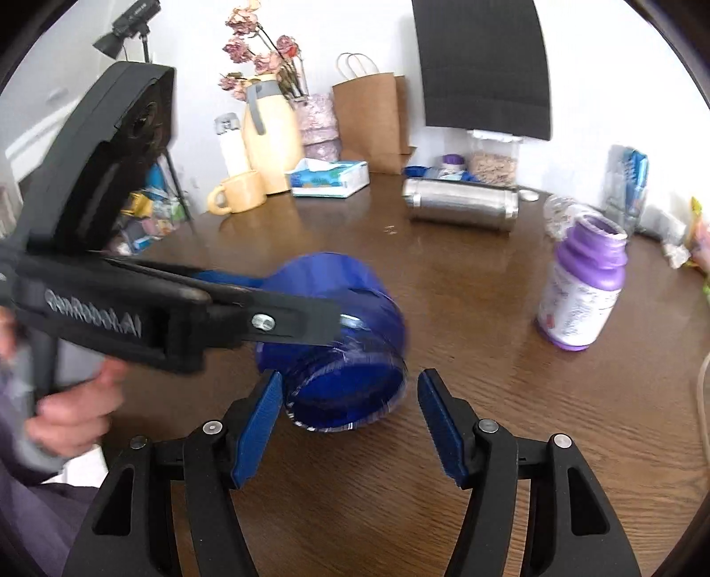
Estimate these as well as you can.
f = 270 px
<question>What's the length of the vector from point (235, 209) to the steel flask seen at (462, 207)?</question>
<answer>About 467 millimetres</answer>
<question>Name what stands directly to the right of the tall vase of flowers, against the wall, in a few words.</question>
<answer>A brown paper bag</answer>
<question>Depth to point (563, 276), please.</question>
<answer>About 152 millimetres</answer>
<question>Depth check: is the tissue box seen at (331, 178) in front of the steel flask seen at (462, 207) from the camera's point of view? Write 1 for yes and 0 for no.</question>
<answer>0</answer>
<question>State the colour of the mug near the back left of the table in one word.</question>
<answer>Yellow</answer>
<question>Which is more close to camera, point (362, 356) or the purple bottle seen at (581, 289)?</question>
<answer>Point (362, 356)</answer>
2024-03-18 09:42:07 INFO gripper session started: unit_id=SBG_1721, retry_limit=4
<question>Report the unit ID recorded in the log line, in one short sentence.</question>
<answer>The unit ID is SBG_1721.</answer>
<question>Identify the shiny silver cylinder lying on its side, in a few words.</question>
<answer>A metal flask or tumbler</answer>
